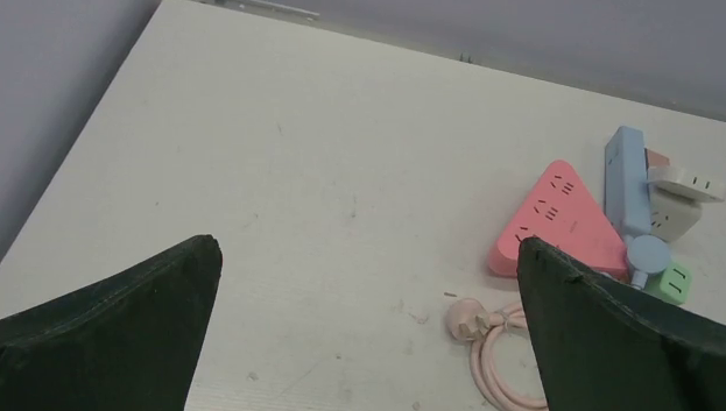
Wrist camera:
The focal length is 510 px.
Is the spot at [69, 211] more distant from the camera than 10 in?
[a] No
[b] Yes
[b] Yes
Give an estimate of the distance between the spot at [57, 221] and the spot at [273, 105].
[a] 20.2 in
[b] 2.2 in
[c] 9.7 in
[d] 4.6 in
[c] 9.7 in
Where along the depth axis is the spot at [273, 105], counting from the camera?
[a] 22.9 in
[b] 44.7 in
[a] 22.9 in
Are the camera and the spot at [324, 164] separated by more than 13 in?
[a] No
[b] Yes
[b] Yes
